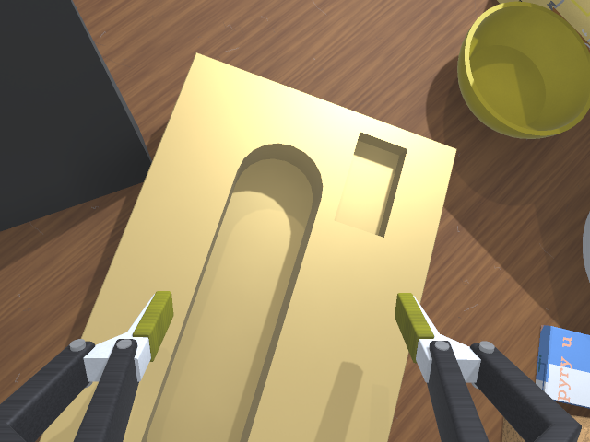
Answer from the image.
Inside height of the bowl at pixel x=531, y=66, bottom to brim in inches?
1.0in.
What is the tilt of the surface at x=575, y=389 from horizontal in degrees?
0°.
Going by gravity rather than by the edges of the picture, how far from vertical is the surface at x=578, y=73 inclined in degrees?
14°.
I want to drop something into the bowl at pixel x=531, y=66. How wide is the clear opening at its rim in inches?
3.2in.
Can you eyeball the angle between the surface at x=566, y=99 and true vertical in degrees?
28°.
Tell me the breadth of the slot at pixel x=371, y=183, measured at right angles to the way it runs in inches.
1.1in.
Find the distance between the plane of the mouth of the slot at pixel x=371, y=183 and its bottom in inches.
0.4in.
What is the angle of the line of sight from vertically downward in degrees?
13°.
